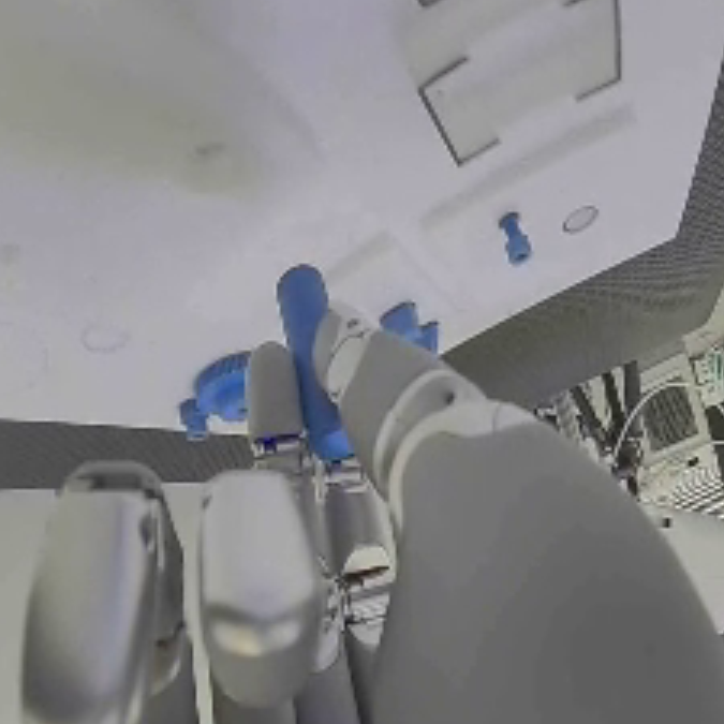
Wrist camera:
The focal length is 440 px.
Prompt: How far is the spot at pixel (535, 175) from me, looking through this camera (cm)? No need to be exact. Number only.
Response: 19

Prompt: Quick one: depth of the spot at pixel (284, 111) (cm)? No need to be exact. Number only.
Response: 14

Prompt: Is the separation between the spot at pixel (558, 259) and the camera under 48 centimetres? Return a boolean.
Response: true

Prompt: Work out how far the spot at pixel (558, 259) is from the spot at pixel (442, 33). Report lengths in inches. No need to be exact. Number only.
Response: 7

